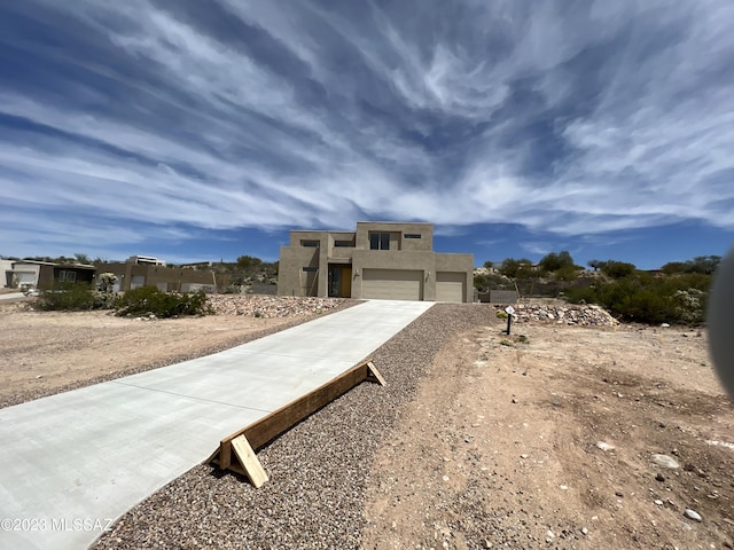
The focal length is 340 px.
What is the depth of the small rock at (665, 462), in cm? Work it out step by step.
Edge pixels: (651, 457), (679, 464)
Actual size ≈ 30.4 cm
Size in the image = √((679 − 651)² + (464 − 457)²) = 29 px
Distance = focal length × actual size ÷ size in the image = 340 × 30.4 ÷ 29 = 356.4 cm
